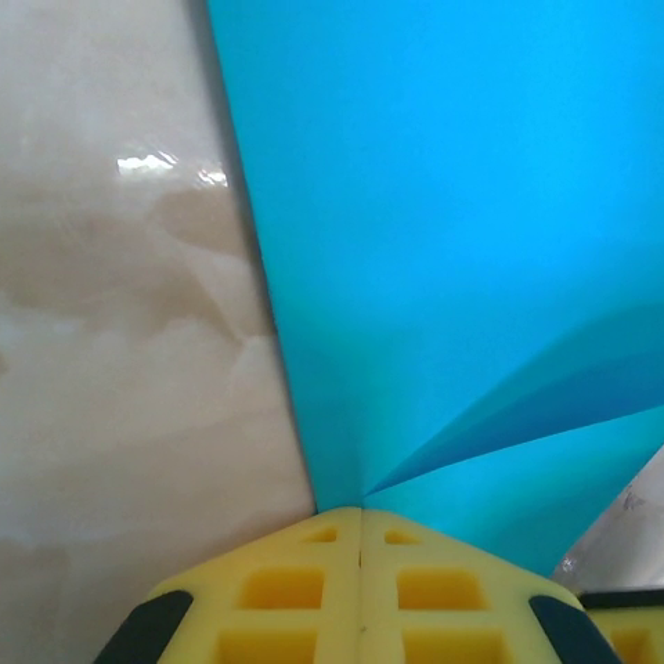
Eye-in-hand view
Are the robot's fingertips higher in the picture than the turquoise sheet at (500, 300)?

no

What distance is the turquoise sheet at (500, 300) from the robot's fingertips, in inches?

2

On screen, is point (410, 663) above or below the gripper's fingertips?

below

